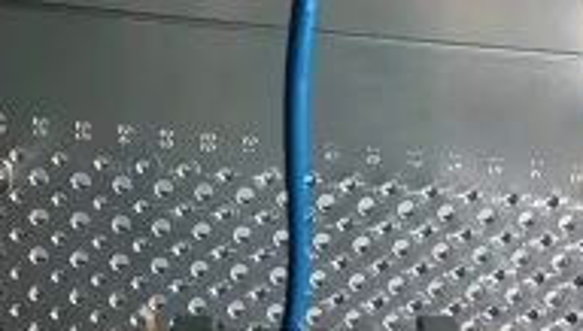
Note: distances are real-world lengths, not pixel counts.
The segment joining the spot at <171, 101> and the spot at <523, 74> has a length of 0.17 m.
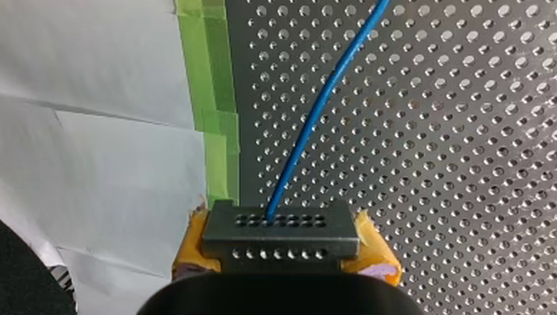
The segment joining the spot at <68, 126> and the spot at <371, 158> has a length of 0.36 m.
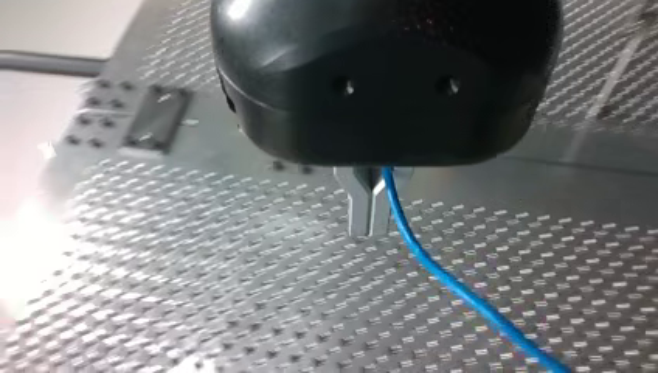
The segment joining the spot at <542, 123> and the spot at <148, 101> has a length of 0.45 m.
